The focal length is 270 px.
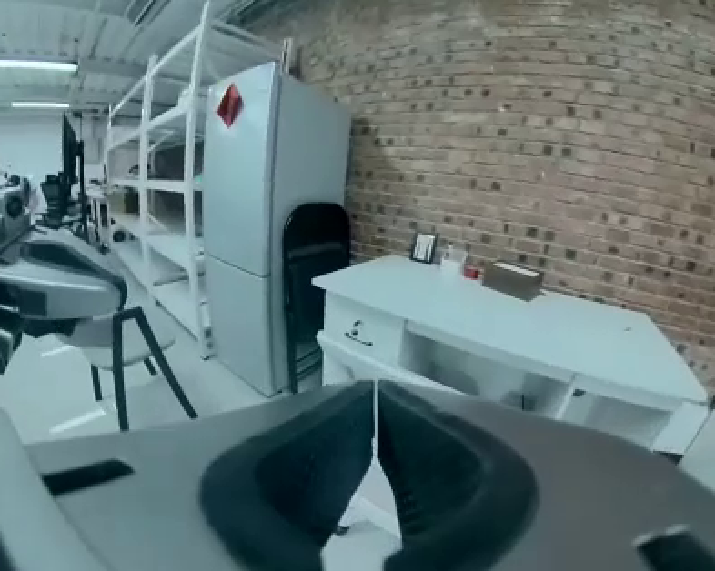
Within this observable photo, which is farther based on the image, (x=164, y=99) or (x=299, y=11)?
(x=164, y=99)

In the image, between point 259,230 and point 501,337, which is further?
point 259,230

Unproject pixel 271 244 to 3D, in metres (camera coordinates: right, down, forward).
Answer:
(-0.345, -0.160, 1.071)

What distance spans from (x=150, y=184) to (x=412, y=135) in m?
1.782

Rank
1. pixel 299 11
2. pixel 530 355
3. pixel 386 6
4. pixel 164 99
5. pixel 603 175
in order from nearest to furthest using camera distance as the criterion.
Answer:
pixel 530 355
pixel 603 175
pixel 386 6
pixel 299 11
pixel 164 99

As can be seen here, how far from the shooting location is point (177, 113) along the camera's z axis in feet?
3.724

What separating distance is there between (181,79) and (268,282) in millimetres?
1851

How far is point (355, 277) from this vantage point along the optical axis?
1.030 meters

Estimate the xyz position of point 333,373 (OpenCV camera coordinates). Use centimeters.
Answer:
(-9.5, 35.2, 108.2)

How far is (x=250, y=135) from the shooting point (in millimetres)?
925

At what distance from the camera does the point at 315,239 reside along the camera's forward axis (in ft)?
3.993

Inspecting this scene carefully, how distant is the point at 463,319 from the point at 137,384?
158.9 centimetres

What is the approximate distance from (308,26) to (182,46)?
2.565ft

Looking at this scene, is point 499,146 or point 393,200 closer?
point 499,146

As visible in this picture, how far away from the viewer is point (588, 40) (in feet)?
1.994

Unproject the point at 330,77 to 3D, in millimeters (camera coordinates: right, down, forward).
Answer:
(-173, -1187, 1307)

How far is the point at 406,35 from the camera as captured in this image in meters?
1.007

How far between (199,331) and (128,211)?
2.529 metres

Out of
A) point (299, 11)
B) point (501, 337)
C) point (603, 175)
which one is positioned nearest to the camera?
point (501, 337)

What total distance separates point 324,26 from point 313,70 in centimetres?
29.1

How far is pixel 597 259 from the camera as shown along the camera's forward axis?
0.866 m

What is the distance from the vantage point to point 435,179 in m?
1.165

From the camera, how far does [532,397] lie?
104.4 cm
